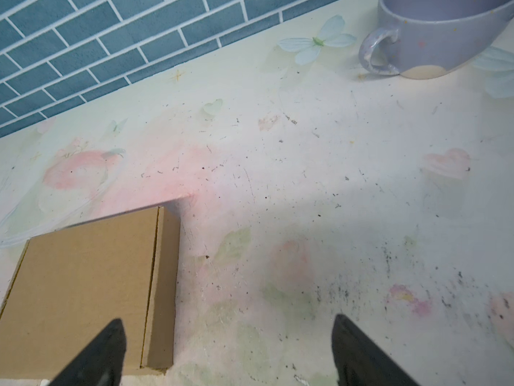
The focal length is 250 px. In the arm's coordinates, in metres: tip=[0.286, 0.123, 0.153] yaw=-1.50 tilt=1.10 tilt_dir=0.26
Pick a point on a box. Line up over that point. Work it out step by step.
Box: at (85, 293)
Where the gripper would land: (282, 349)
Gap right in the picture ≈ -0.190 m
Gap up in the picture ≈ 0.050 m
Picture right, in the arm's axes = (cos(yaw), sin(yaw)) = (cos(-1.50), sin(-1.50)) = (0.071, -0.997)
Picture up, in the arm's axes = (-sin(yaw), cos(yaw)) = (0.997, 0.071)
Move = gap right · picture right + gap up · picture up = -0.190 · (0.071, -0.997) + 0.050 · (0.997, 0.071) = (0.036, 0.193) m
Target = tip + move = (0.286, 0.123) + (0.036, 0.193) = (0.322, 0.316) m
Length of the move = √(0.036² + 0.193²) = 0.196 m
Already lined up (within 0.02 m)? 0.196 ≥ 0.02, so no
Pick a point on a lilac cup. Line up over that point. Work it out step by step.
Lilac cup: at (450, 25)
Where the gripper would land: (282, 349)
Gap right in the picture ≈ 0.191 m
Gap up in the picture ≈ 0.219 m
Picture right, in the arm's axes = (cos(yaw), sin(yaw)) = (cos(-1.50), sin(-1.50)) = (0.071, -0.997)
Picture up, in the arm's axes = (-sin(yaw), cos(yaw)) = (0.997, 0.071)
Move = gap right · picture right + gap up · picture up = 0.191 · (0.071, -0.997) + 0.219 · (0.997, 0.071) = (0.232, -0.175) m
Target = tip + move = (0.286, 0.123) + (0.232, -0.175) = (0.518, -0.052) m
Length of the move = √(0.232² + (-0.175)²) = 0.291 m
Already lined up (within 0.02 m)? 0.291 ≥ 0.02, so no
